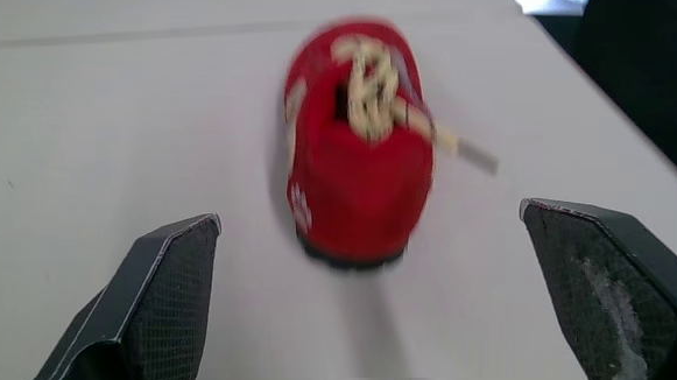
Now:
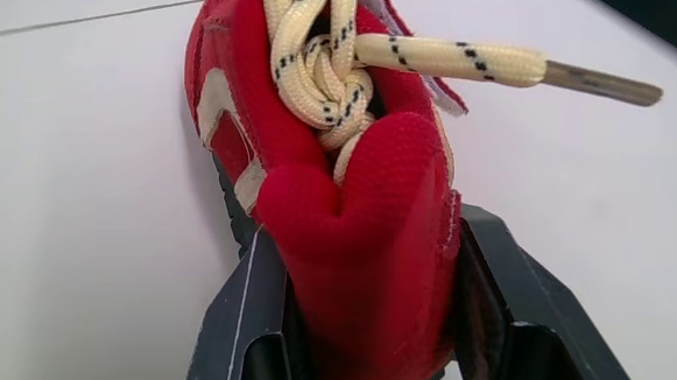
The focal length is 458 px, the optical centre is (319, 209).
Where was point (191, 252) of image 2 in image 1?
[249, 191]
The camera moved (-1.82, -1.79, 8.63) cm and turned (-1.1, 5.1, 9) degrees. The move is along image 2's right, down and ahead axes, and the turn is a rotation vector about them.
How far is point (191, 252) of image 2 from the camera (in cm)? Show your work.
Match in image 1: (249, 191)
Lens distortion: small
With the camera's turn undone = (249, 191) rotated by (1.1, -5.1, -9) degrees = (204, 196)
Disparity in y = 196 - 252 = -56 px
Pixels from centre = 196 - 209 = -13 px
Depth = (focal length * move down - pixels from centre * move ahead) / disparity = (458 * (-1.79) - (-13) * 8.63) / (-56) = (-819.82 - (-112.19)) / (-56) = -707.63 / (-56) = 12.6 cm
